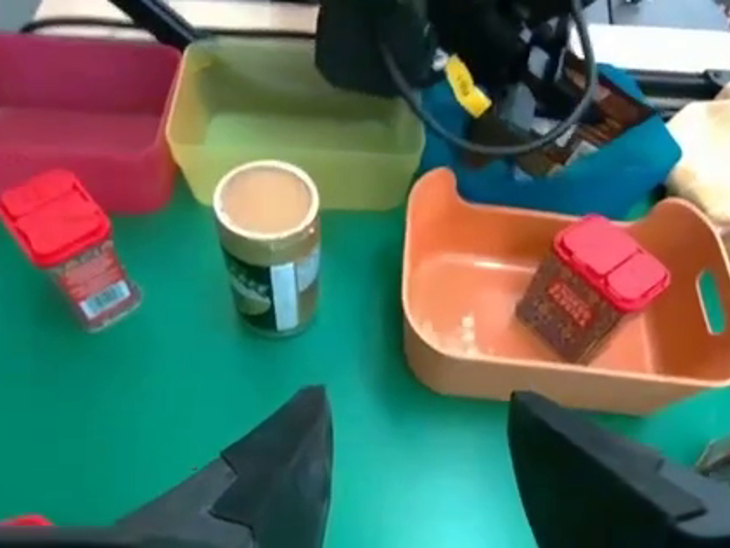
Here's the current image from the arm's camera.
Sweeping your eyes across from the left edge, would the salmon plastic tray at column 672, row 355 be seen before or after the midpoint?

after

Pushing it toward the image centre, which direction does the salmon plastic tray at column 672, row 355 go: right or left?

left

